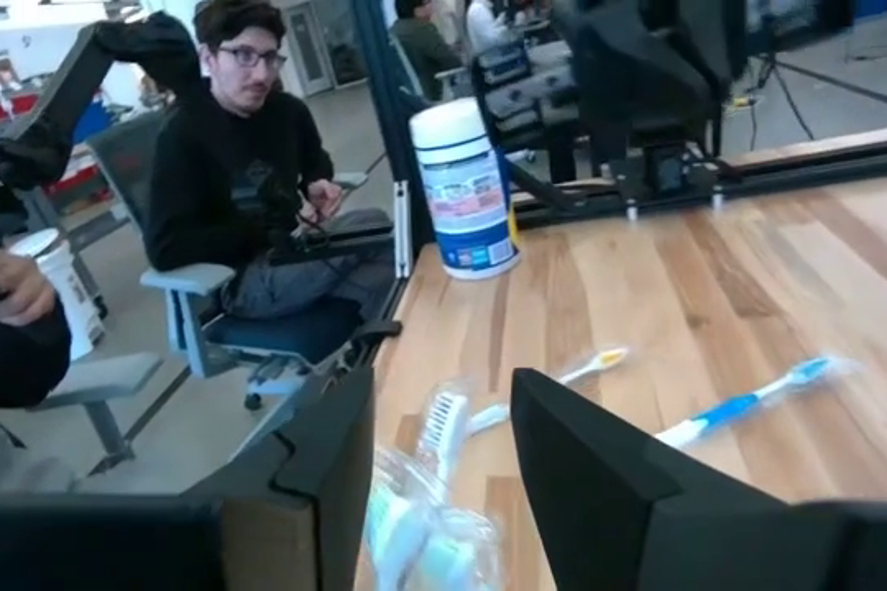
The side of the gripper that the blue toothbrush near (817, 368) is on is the right.
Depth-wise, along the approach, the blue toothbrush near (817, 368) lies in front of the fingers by 0.27 meters.
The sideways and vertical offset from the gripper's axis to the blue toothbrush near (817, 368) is 0.32 meters right and 0.14 meters down.
